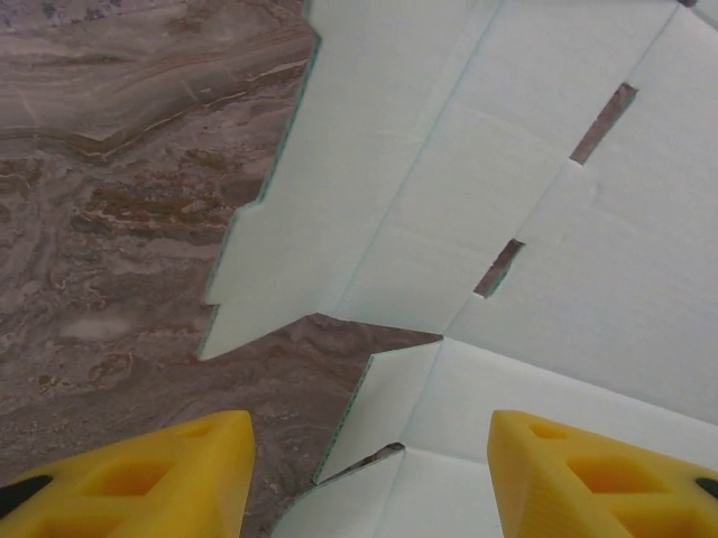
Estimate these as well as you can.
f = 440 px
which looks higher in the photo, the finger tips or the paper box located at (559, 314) The paper box located at (559, 314).
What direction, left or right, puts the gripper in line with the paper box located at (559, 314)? Right.
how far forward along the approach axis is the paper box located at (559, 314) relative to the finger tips 0.048 m.
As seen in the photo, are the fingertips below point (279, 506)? No.
